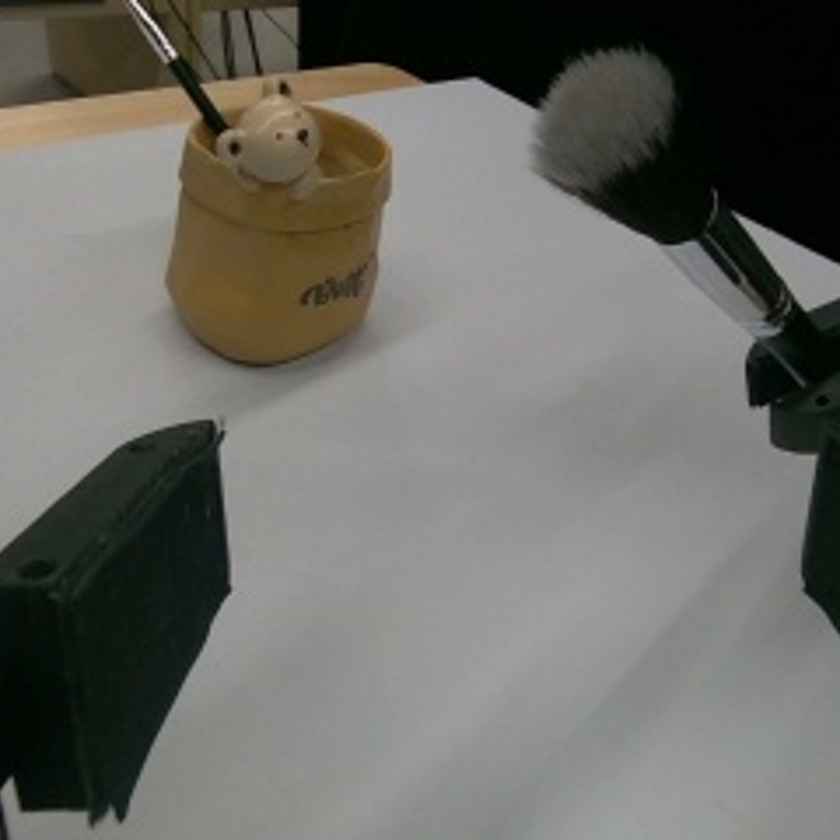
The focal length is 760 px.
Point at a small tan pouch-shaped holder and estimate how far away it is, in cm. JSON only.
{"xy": [271, 278], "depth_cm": 27.5}
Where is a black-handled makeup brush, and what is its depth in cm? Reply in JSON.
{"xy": [621, 148], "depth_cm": 11.3}
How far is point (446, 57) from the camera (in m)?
1.288
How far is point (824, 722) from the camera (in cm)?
23.2
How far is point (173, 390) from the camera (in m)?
0.284
